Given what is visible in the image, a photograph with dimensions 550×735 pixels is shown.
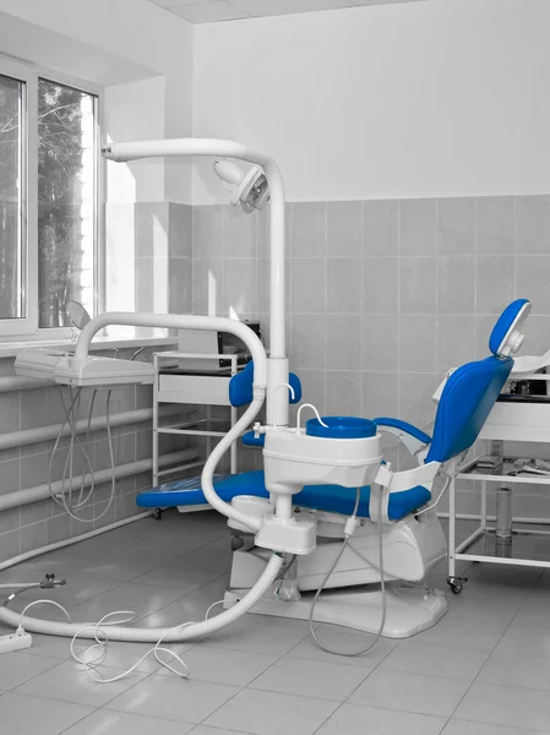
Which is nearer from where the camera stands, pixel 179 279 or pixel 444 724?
pixel 444 724

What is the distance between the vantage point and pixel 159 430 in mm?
5203

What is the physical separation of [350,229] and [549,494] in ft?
5.68

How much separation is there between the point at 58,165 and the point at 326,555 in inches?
106

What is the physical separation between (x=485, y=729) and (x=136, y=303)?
3488 mm

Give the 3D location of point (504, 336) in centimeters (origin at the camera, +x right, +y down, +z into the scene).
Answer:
(81, -11, 350)

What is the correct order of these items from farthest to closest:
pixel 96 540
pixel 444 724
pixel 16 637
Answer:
pixel 96 540 > pixel 16 637 > pixel 444 724

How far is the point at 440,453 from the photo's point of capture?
333 cm

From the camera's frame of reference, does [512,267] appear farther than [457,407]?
Yes

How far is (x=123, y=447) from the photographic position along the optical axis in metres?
5.15

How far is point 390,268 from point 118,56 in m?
1.78

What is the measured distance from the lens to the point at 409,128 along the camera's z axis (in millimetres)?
5180

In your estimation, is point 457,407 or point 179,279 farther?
point 179,279

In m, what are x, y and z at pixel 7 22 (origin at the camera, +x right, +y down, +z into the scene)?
(-1.18, -1.53, 4.39)

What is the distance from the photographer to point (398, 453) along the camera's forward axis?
5.30m

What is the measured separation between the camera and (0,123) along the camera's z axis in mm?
4695

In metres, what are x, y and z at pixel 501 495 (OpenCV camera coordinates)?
(1.01, 0.57, 4.40)

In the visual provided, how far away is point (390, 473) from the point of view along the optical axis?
325cm

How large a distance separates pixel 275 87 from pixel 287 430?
285 cm

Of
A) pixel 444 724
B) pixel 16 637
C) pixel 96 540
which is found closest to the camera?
pixel 444 724

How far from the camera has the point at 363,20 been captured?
5238 mm

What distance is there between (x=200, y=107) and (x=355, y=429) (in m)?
3.17

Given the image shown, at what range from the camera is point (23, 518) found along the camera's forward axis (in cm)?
444
